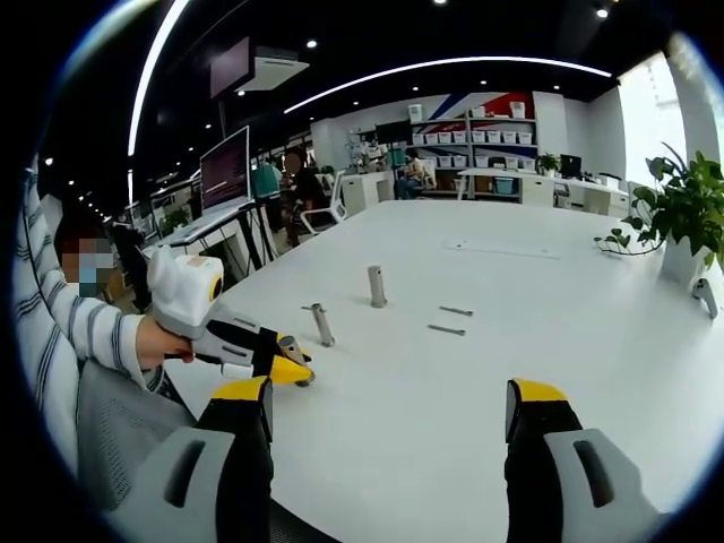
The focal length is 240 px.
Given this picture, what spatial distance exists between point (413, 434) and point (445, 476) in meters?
0.05

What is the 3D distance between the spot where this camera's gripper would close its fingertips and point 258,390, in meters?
0.08

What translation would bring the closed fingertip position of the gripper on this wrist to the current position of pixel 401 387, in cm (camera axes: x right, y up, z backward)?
(2.0, -5.8, -11.2)

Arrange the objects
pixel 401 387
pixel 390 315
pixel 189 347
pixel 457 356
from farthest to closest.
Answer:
pixel 390 315 → pixel 457 356 → pixel 401 387 → pixel 189 347

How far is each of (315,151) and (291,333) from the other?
20.593 ft

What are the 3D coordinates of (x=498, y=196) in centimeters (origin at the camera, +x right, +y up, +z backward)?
(244.9, 163.6, -429.5)

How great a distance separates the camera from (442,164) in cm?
479.6

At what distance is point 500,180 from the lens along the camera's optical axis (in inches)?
163.48

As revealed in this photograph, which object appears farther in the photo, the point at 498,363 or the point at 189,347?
the point at 498,363

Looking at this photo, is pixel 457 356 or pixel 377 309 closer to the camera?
pixel 457 356

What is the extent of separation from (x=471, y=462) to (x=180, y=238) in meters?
0.72

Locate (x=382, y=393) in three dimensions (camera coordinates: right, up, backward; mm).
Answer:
(4, -124, -233)

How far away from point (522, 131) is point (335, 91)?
383.7 cm

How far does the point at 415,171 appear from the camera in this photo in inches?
161.77

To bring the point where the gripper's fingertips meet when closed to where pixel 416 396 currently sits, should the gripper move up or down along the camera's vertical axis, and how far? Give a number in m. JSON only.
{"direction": "down", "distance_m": 0.063}

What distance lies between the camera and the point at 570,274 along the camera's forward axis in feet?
1.22

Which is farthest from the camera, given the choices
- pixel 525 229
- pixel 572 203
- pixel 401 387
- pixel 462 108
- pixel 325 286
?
pixel 462 108

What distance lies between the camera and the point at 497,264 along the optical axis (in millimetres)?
451

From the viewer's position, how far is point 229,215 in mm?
544

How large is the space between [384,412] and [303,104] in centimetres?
549.9

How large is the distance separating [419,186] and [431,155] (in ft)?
4.43

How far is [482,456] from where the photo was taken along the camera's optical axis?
0.15m

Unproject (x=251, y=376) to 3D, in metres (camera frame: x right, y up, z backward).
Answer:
(-0.122, -0.096, -0.192)

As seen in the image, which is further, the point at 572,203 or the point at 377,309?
the point at 572,203

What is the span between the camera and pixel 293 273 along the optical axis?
0.54 meters

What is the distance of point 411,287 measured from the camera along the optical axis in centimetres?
41.9

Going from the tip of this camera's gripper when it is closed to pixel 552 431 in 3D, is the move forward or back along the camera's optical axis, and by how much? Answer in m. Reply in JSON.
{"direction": "back", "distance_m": 0.054}
